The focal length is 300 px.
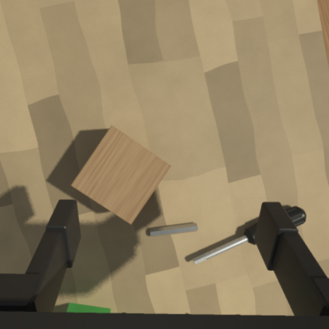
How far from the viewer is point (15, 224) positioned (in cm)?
22.4

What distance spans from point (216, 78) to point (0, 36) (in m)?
0.162

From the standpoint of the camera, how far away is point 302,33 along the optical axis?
0.244m

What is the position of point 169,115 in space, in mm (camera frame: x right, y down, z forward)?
(4, -38, 234)

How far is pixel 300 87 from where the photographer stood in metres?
0.247

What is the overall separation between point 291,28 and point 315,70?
3.8 cm

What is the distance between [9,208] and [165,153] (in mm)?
125

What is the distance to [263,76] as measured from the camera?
242mm

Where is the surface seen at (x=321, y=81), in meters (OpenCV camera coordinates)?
(0.124, -0.066, 0.249)

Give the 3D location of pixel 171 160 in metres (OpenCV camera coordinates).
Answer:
(0.005, -0.003, 0.237)

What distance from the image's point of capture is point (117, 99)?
0.227m

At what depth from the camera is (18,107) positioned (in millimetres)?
218

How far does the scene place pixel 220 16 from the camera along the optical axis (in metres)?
0.234

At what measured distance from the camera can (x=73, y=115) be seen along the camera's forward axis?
0.734 feet

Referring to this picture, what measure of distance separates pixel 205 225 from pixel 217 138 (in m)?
0.069

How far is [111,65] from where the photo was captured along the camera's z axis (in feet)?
0.738
